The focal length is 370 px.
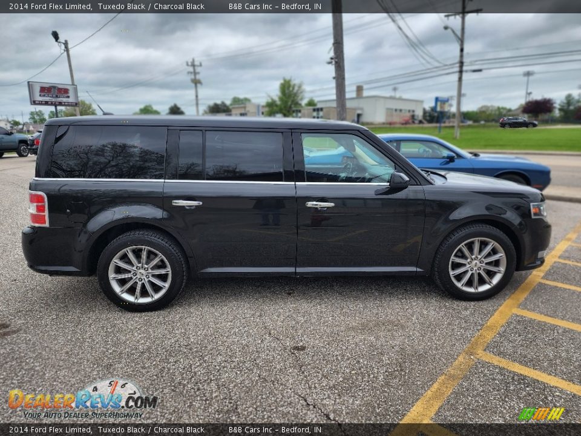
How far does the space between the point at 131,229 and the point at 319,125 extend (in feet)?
6.63

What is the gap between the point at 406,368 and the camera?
2633 mm

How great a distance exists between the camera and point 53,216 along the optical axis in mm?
3277

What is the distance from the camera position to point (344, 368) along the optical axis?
263 cm

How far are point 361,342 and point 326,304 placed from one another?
2.31 ft

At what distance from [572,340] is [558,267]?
6.46 ft

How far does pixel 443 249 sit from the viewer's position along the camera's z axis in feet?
11.8

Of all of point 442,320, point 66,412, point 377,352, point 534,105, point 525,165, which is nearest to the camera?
point 66,412

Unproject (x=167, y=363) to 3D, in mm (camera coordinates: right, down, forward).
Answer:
(-892, 1055, 2693)

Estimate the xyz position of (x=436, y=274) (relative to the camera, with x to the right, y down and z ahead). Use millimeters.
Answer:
(1441, 554, 3664)

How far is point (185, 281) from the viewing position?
11.6ft

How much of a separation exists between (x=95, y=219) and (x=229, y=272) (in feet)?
4.21

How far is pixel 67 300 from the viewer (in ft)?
12.1

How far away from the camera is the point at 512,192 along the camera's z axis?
12.0 feet

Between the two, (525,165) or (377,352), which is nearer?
(377,352)

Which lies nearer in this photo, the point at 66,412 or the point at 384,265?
the point at 66,412

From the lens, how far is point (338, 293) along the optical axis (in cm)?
387

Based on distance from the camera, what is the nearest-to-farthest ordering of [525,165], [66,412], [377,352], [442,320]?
1. [66,412]
2. [377,352]
3. [442,320]
4. [525,165]

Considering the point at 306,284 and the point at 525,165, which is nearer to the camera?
the point at 306,284

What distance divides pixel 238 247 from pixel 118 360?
1332 mm

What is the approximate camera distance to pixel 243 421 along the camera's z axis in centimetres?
216

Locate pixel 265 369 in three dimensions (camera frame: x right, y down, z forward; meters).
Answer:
(-0.18, 1.07, 2.62)

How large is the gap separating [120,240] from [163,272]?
0.48 meters
